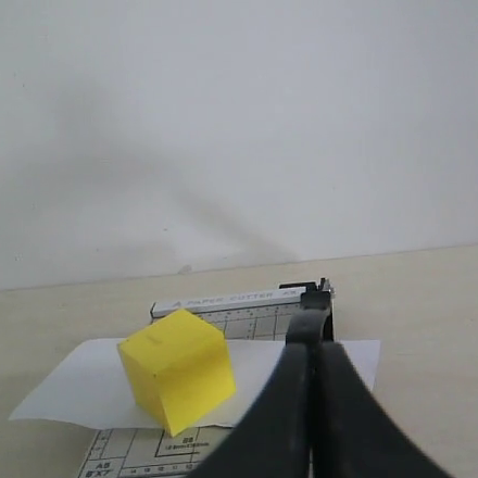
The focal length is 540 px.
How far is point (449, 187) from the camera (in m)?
0.666
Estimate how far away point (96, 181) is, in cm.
67.9
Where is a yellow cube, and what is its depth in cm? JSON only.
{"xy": [177, 363], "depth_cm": 40.3}
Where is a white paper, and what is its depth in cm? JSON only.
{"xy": [87, 393], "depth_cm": 47.4}
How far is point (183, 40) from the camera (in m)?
0.594
